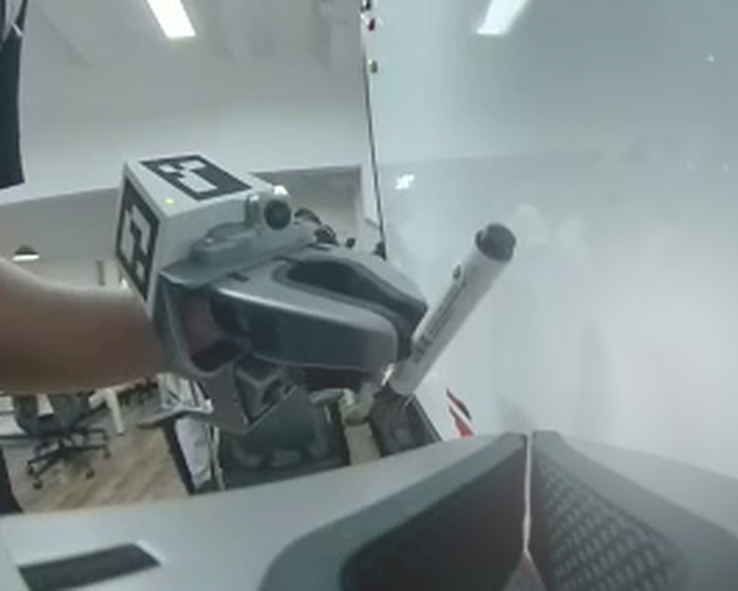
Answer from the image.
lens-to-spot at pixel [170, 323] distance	23.1cm
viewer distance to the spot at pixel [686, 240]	8.7cm
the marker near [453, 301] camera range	16.9cm
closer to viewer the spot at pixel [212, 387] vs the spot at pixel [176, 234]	the spot at pixel [176, 234]
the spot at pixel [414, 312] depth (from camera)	21.2cm
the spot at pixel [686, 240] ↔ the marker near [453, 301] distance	9.7cm
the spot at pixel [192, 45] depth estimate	346.8cm
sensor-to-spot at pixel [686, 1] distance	6.5cm
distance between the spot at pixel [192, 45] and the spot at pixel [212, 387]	416.2cm
